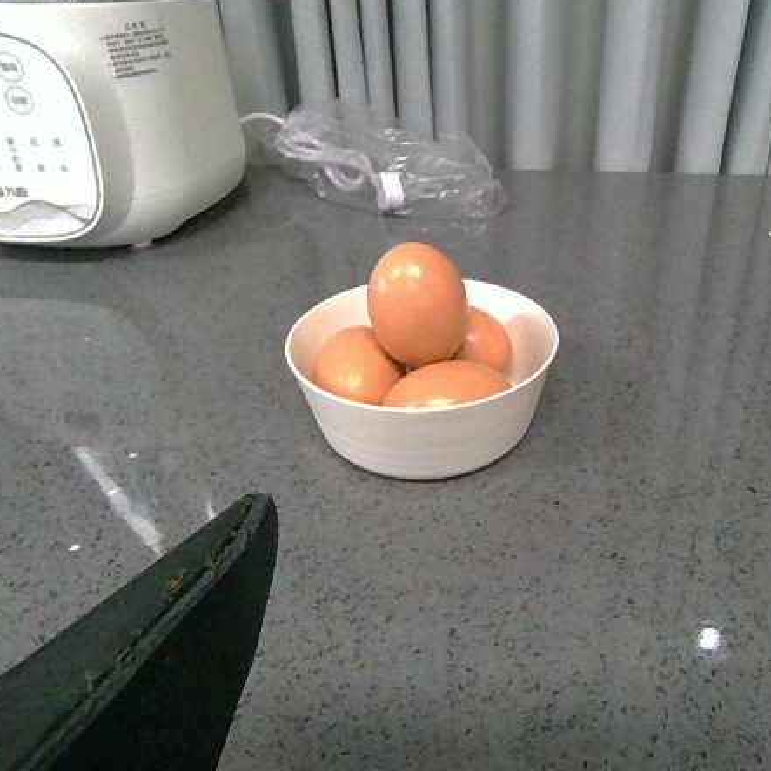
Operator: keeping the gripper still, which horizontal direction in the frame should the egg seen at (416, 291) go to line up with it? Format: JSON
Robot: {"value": "right"}
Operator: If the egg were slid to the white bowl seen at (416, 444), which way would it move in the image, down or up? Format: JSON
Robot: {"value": "down"}
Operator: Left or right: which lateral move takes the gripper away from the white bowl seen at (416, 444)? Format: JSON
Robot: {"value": "right"}
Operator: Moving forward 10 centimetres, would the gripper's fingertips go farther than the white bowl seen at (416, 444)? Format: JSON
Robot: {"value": false}
